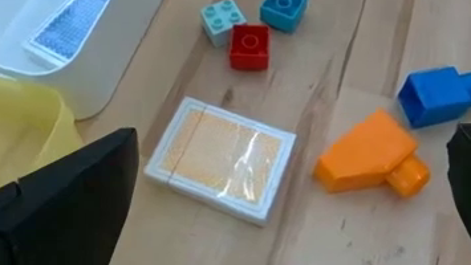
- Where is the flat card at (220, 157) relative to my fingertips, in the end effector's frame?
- Left: 32mm, down: 107mm, forward: 168mm.
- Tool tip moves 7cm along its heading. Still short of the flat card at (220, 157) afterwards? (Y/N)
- Y.
